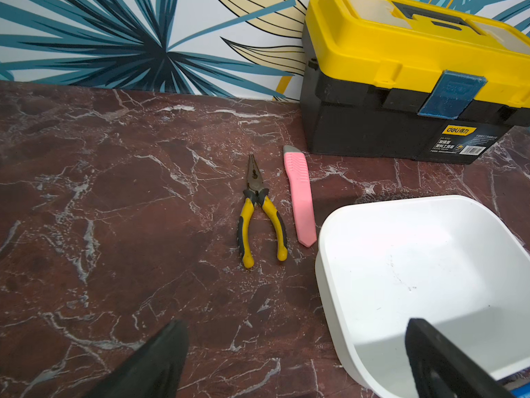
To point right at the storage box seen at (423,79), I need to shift 155 mm right and 82 mm up.
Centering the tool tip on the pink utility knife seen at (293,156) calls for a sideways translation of 4 mm left.
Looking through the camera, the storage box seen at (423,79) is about 280 mm away.
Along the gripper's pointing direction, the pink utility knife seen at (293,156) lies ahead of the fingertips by 279 mm.
